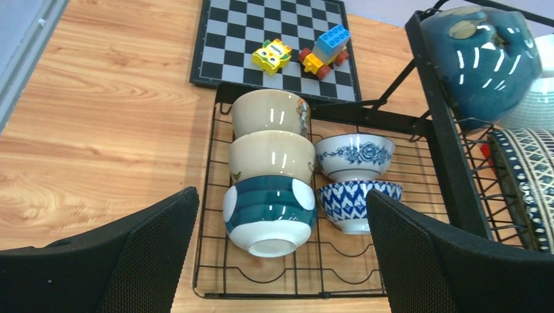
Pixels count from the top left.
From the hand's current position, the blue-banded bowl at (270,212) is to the left.
